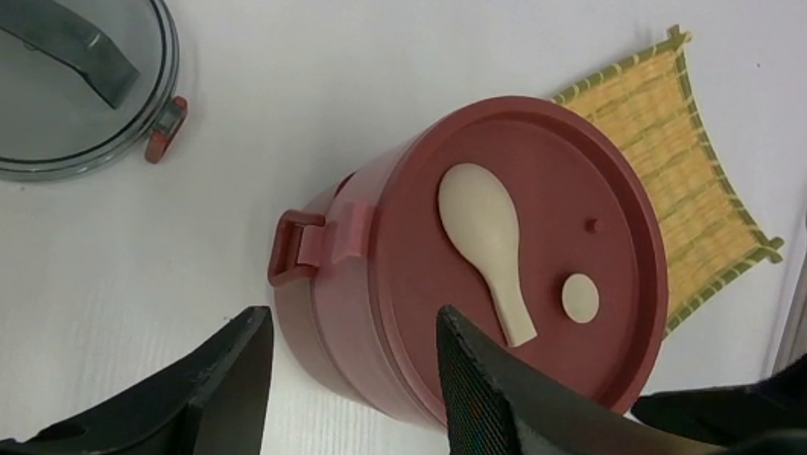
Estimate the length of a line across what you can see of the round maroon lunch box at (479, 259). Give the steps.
Real size ≈ 18.0 cm
Edge pixels: (269, 276), (662, 246)
Apparent size = √((662 - 269)² + (276 - 246)²) = 394 px
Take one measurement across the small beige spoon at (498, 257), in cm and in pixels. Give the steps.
Real size ≈ 7.4 cm
Edge pixels: (453, 166), (536, 331)
Apparent size = √((536 - 453)² + (331 - 166)²) = 185 px
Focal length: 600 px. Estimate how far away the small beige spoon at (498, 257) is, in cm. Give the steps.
Depth = focal length · real size / apparent size = 600 · 7.4 / 185 = 24.0 cm
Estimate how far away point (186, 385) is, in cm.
9.4
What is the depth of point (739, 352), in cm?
51.5
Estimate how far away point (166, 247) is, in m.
0.35
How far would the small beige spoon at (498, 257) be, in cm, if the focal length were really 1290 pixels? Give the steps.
Depth = focal length · real size / apparent size = 1290 · 7.4 / 185 = 51.6 cm
